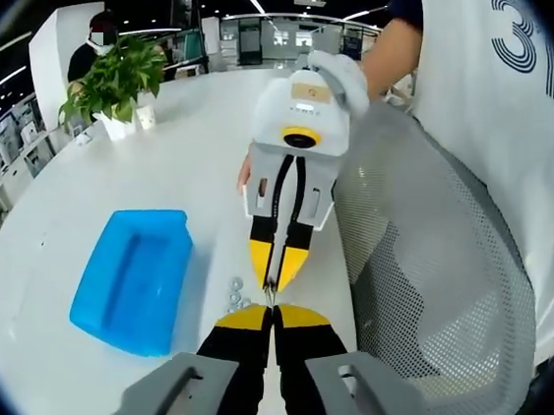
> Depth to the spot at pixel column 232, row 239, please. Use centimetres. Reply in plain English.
The depth is 26.3 cm.
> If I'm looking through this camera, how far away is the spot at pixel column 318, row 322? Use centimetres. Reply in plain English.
8.3 cm.
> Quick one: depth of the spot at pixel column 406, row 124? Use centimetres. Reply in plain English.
The depth is 24.0 cm.
